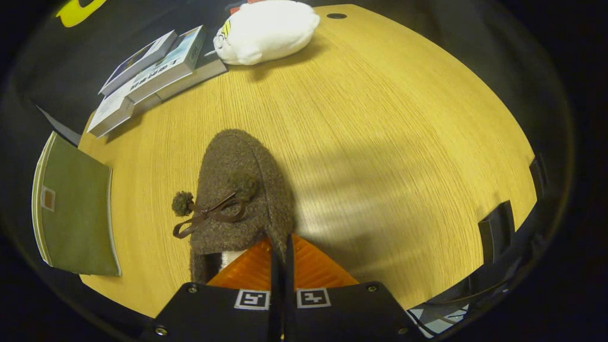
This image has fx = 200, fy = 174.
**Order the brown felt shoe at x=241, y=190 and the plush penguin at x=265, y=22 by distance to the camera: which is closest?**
brown felt shoe

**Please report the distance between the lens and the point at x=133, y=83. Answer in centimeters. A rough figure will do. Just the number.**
26

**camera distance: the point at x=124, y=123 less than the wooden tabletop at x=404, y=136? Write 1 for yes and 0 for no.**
0

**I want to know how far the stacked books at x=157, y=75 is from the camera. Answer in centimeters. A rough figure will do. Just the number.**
24

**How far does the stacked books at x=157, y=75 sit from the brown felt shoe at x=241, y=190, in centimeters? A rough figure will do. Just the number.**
32

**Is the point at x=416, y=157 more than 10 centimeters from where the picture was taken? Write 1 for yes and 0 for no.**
1

